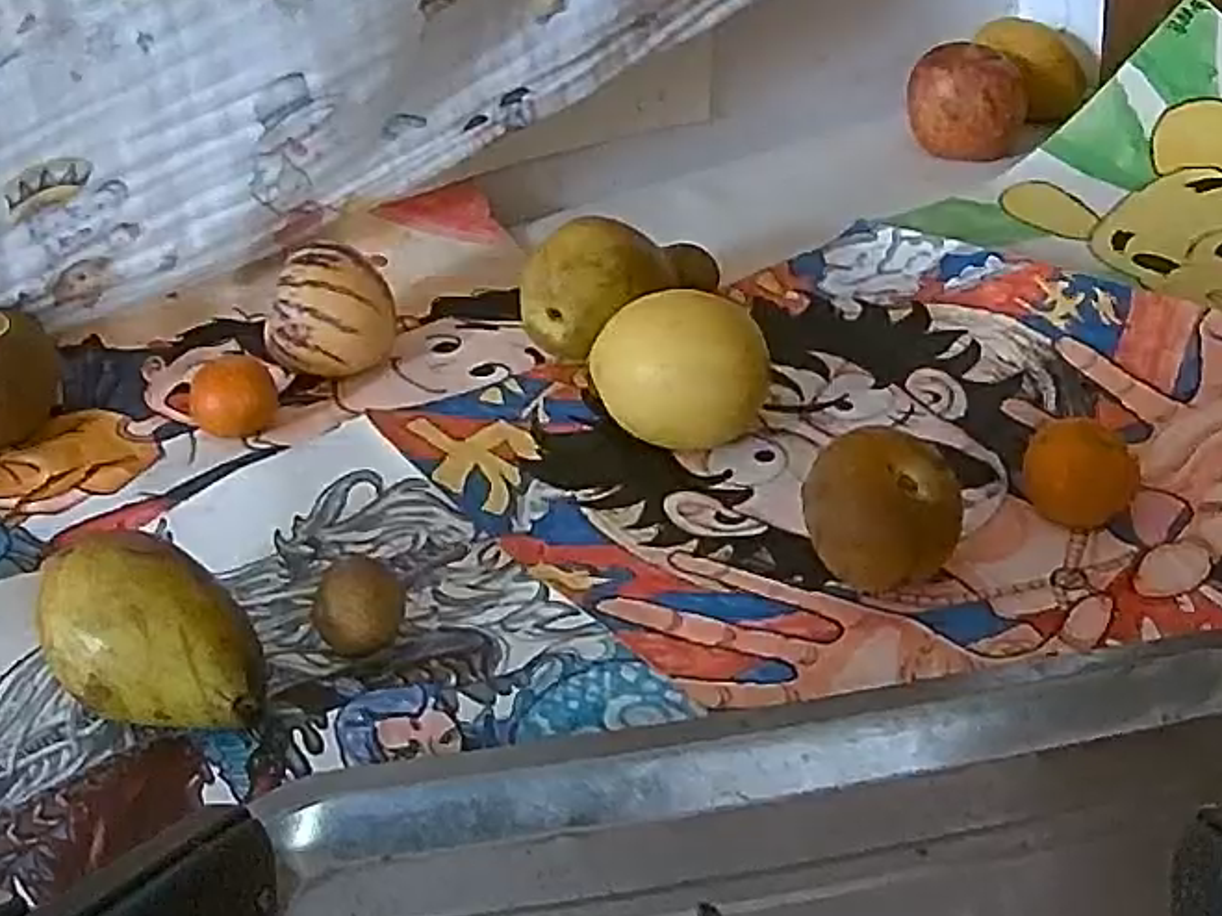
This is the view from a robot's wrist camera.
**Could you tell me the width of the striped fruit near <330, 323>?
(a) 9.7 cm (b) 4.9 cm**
b

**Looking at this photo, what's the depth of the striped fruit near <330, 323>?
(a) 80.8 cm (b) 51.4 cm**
b

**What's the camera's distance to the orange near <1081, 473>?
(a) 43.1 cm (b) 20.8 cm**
a

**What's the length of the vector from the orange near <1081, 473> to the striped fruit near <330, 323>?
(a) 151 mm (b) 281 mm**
b

